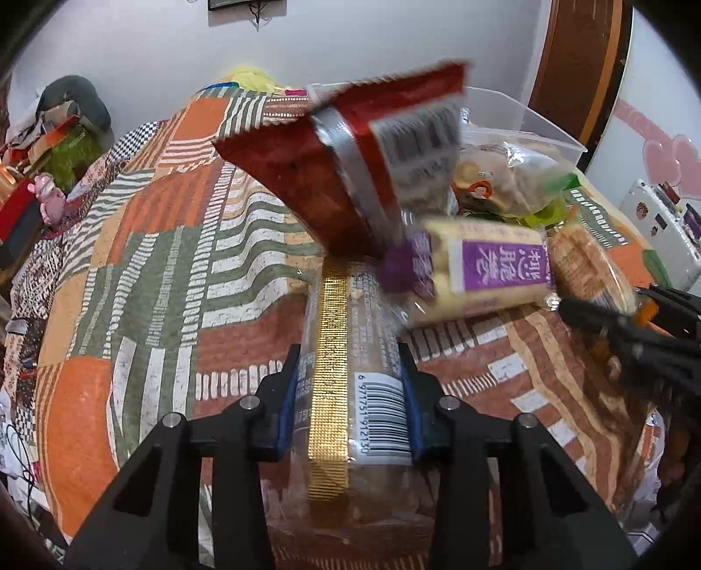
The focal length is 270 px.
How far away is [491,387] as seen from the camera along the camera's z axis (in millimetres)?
106

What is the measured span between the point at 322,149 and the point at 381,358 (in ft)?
0.24

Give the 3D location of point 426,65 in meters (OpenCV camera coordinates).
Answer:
(0.477, -1.392, 1.249)

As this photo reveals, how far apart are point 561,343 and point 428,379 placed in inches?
3.81

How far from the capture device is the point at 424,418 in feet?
0.23

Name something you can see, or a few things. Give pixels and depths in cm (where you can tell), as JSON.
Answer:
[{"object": "white appliance", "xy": [662, 228]}, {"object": "brown door", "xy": [578, 66]}, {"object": "red chip bag", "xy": [351, 162], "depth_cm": 8.8}]

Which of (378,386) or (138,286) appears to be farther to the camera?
(138,286)

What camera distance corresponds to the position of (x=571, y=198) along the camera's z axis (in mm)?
214

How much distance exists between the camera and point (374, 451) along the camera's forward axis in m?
0.07

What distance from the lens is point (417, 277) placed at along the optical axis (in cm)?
11.8

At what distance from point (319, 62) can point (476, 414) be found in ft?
5.49

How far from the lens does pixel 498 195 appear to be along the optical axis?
0.14m

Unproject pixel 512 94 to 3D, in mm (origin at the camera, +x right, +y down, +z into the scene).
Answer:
(1292, -1515, 1467)

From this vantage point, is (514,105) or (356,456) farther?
(514,105)

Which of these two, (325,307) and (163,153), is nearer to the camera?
(325,307)

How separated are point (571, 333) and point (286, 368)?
15.7 cm

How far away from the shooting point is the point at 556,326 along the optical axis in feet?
0.41

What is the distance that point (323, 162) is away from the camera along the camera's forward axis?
87mm
